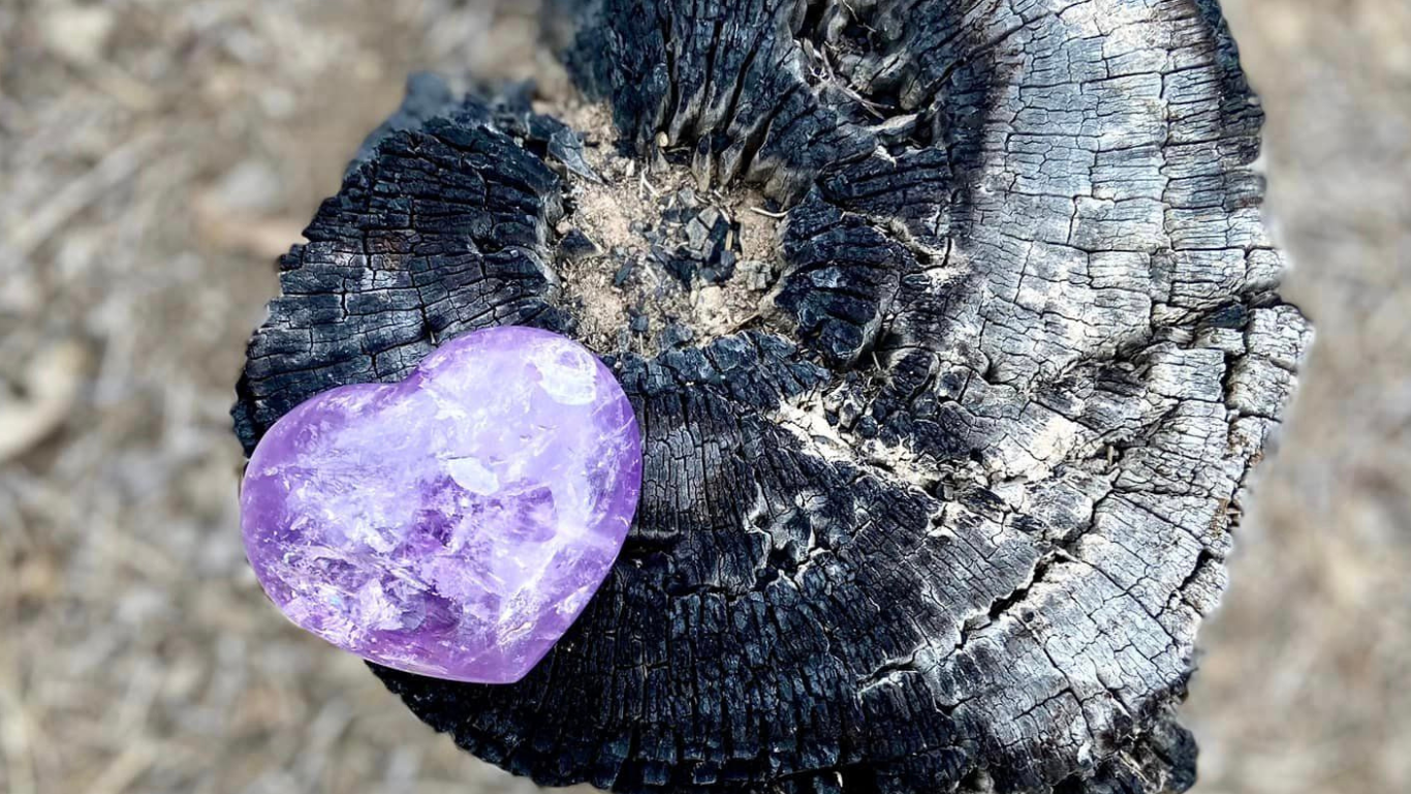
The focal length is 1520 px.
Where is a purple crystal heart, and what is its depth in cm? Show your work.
Pixel: (449, 505)
Edge pixels: (260, 581), (635, 428)
Apparent span = sqrt((635 - 260)^2 + (581 - 428)^2) = 405 px
Real span: about 6.0 cm
Depth = focal length * real span / apparent span = 1520 * 6.0 / 405 = 22.5 cm
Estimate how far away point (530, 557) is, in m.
0.226
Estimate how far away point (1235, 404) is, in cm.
22.9
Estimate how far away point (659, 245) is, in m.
0.249
